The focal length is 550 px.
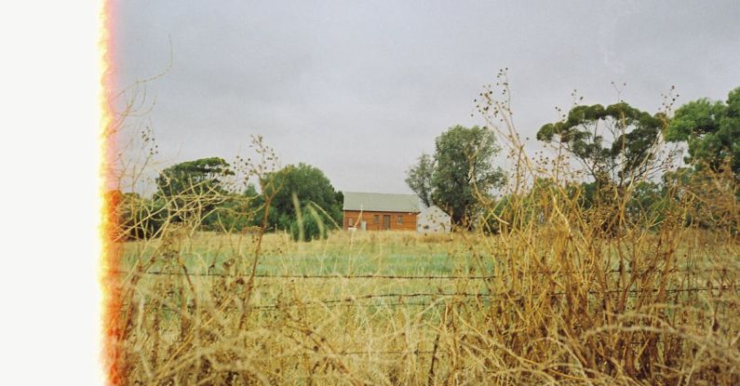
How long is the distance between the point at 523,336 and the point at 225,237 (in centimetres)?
174

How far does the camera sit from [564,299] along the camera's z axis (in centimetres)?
312

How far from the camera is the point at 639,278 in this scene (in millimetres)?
3021

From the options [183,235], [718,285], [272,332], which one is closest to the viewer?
[272,332]

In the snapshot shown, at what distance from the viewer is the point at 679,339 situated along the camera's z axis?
10.0 ft

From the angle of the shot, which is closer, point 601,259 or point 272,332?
point 272,332

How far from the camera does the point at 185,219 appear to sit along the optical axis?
289cm

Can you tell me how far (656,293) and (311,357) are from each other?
193cm

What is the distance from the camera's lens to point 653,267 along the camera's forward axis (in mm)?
2971

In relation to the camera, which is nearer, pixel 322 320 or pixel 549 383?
pixel 549 383

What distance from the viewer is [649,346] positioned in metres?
2.95

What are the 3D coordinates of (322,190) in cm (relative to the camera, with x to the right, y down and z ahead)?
(-403, -24, 4641)

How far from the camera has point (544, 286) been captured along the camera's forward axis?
303cm

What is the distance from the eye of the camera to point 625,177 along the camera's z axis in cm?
329

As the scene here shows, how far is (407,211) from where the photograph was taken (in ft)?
180

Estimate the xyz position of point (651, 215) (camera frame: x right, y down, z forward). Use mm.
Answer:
(1683, 134, 3270)

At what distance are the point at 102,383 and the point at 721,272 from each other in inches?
133

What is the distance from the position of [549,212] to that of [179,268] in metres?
2.13

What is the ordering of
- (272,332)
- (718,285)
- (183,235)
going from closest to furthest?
(272,332) → (183,235) → (718,285)

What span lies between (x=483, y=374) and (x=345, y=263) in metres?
8.18

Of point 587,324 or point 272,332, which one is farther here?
point 587,324

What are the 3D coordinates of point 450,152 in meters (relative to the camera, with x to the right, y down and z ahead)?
(6.42, -3.29, 43.81)

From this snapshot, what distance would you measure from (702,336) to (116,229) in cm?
300
